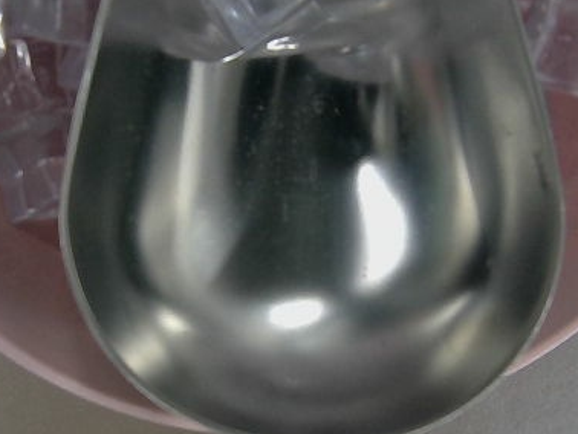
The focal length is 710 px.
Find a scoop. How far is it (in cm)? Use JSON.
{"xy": [311, 220], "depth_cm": 14.6}
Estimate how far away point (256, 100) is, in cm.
15.1
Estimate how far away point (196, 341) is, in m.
0.137
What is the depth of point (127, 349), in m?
0.132
